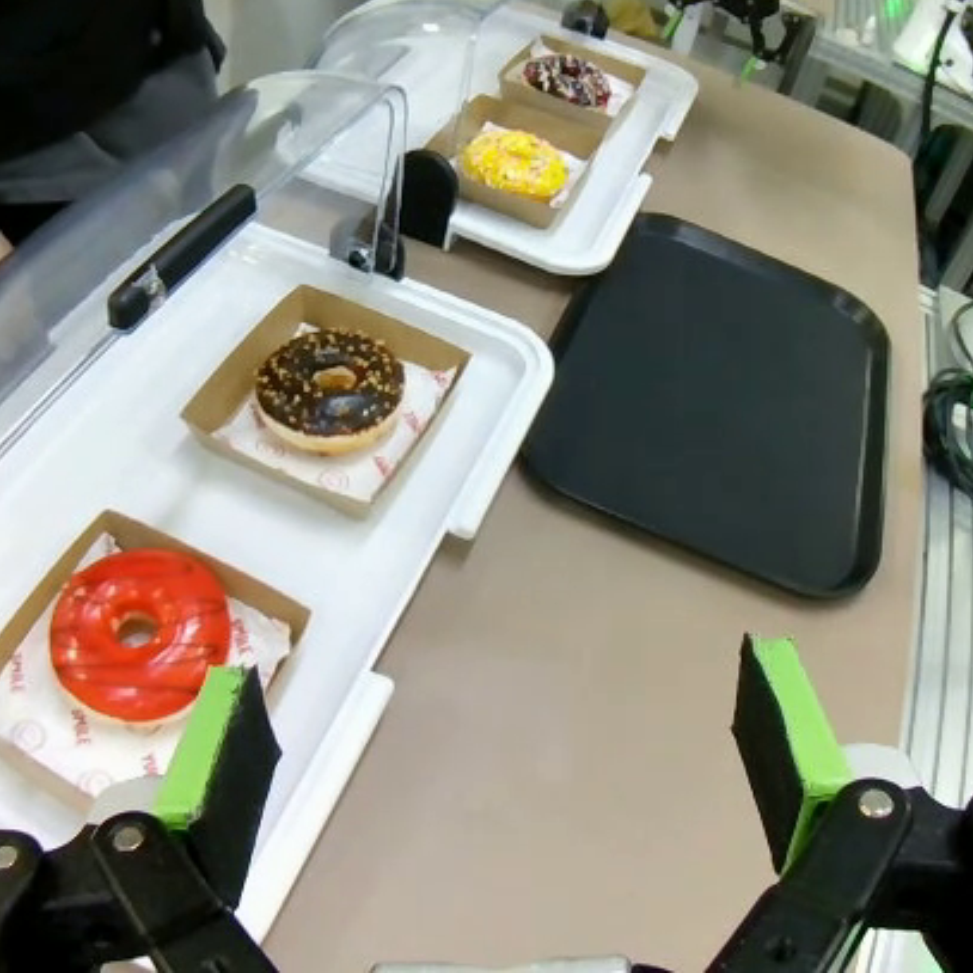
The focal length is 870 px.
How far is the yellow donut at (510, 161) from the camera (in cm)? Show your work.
Physical size ≈ 9.1 cm
Edge pixels: (463, 148), (565, 174)
Size in the image = √((565 - 463)² + (174 - 148)²) = 105 px
Depth = focal length × physical size / size in the image = 870 × 9.1 / 105 = 75.4 cm
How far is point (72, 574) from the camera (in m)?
0.436
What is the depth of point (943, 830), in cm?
9.5
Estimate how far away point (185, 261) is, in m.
0.333
